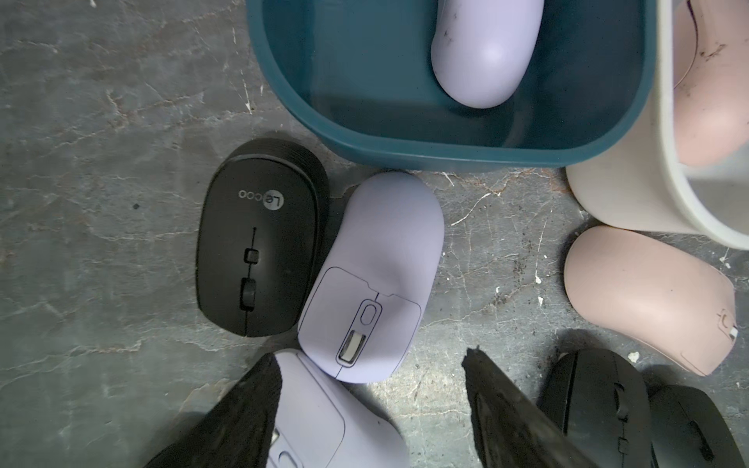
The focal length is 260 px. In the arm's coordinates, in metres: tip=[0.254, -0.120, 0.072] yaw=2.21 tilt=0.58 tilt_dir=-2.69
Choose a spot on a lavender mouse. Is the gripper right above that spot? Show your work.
Lavender mouse: at (324, 418)
Spot straight below the gripper: (366, 342)
Gap right in the image: about -0.020 m
Gap up in the image: about -0.032 m
Image right, in the arm's axes = (cos(yaw), sin(yaw)) = (cos(2.21), sin(2.21)) = (-0.597, 0.803)
Image up, in the arm's axes = (-sin(yaw), cos(yaw)) = (-0.803, -0.597)
Move = gap right * image right + gap up * image up = -0.020 * (-0.597, 0.803) + (-0.032) * (-0.803, -0.597) = (0.038, 0.003) m
Target = tip + move = (0.254, -0.120) + (0.038, 0.003) = (0.292, -0.117) m
Distance to move = sqrt(0.038^2 + 0.003^2) = 0.038 m
Lined up (within 0.02 m)? 0.038 >= 0.02, so no
